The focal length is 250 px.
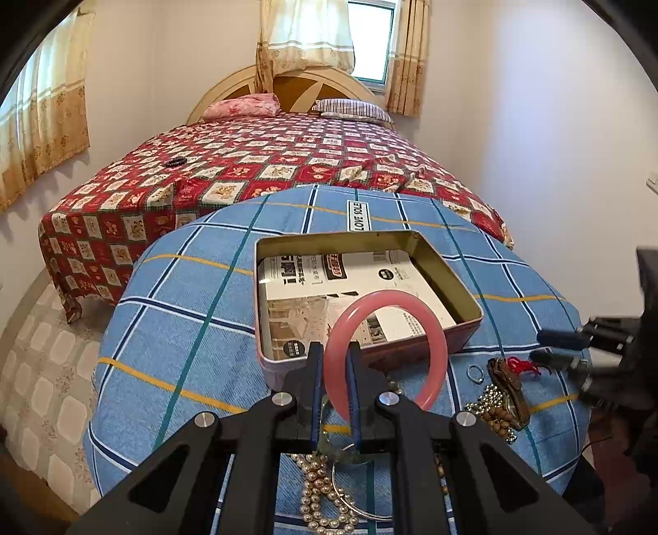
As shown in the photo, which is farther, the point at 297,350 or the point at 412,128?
the point at 412,128

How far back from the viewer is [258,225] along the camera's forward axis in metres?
0.345

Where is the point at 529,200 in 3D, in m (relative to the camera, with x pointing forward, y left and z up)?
(1.172, -1.255, 0.527)

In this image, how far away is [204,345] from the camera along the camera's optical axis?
20.1 cm

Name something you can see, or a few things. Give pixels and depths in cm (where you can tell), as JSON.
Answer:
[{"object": "red patterned cover", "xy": [263, 173], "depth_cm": 53.3}, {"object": "metal ring", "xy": [474, 373]}, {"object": "wire bangle", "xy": [350, 498]}, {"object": "open pink tin", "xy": [461, 288], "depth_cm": 23.4}, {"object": "pink bangle", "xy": [436, 329]}, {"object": "blue checked cloth", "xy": [185, 313], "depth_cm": 22.1}]

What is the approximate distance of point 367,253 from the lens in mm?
313

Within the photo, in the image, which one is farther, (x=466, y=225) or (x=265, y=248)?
(x=466, y=225)

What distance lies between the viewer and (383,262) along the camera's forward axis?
1.037 feet

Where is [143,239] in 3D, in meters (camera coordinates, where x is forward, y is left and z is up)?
(0.514, 0.486, 0.114)

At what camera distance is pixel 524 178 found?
118.5cm

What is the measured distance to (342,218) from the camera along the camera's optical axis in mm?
384

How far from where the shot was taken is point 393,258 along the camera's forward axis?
32.1cm

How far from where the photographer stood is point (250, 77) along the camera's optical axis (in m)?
1.596

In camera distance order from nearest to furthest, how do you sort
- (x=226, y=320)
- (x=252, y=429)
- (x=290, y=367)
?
1. (x=252, y=429)
2. (x=290, y=367)
3. (x=226, y=320)

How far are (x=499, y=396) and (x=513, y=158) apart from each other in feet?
5.956

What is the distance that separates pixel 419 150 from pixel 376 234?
1119 millimetres

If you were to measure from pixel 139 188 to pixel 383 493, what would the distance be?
2.507 ft

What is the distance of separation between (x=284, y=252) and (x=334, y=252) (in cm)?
6.1
